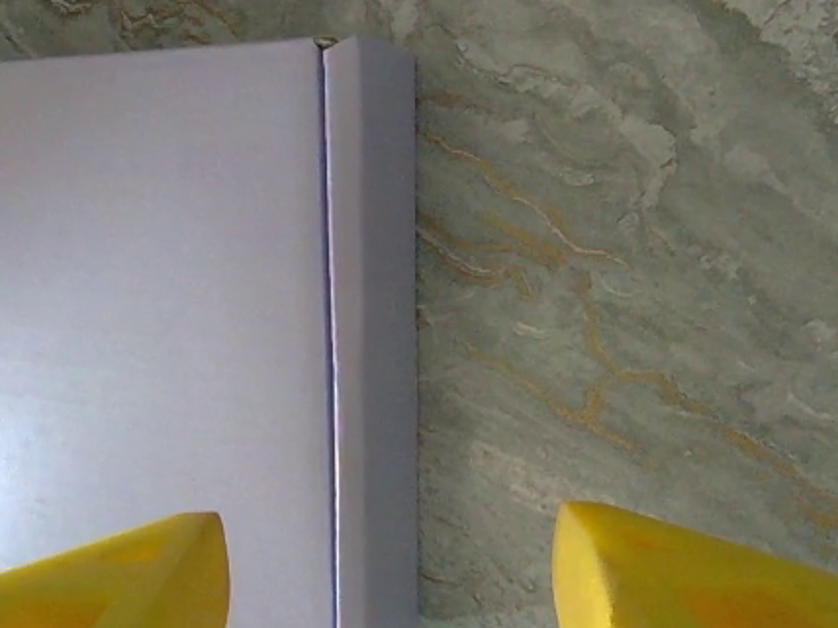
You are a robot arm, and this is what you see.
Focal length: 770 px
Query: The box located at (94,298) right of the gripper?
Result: No
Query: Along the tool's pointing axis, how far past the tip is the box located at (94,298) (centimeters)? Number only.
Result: 7.6
